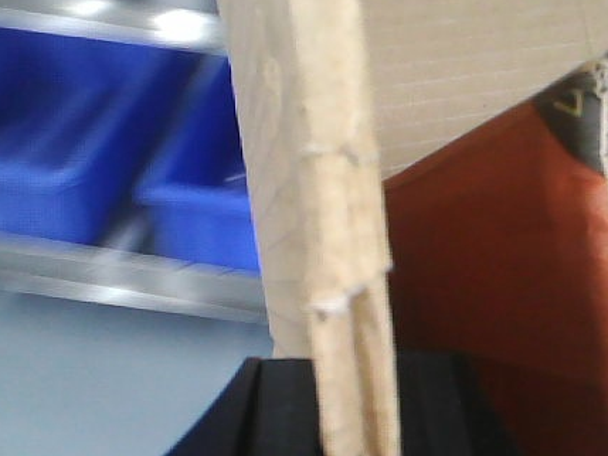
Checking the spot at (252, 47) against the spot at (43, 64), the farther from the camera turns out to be the spot at (43, 64).
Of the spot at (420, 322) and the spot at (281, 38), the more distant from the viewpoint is the spot at (420, 322).
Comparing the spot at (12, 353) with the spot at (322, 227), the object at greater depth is the spot at (12, 353).
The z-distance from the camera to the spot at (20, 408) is 41.6 inches.
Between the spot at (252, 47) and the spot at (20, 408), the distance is 41.1 inches.
